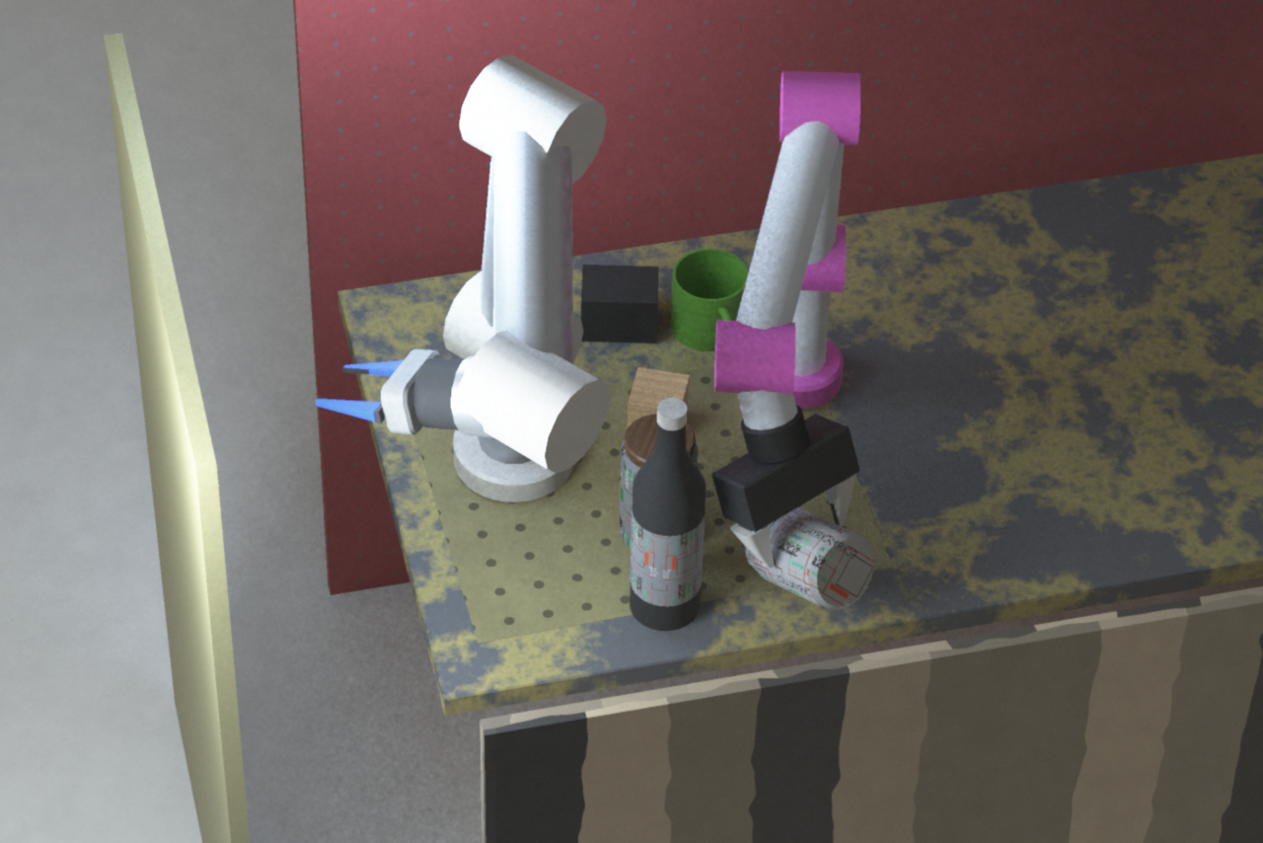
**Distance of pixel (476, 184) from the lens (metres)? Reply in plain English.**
About 4.51 m.

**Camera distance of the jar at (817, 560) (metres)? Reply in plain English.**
Somewhere near 3.94 m.

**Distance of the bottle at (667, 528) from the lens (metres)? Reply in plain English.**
The camera is 3.91 m from the bottle at (667, 528).

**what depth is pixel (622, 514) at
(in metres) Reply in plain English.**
It's about 4.09 m away.

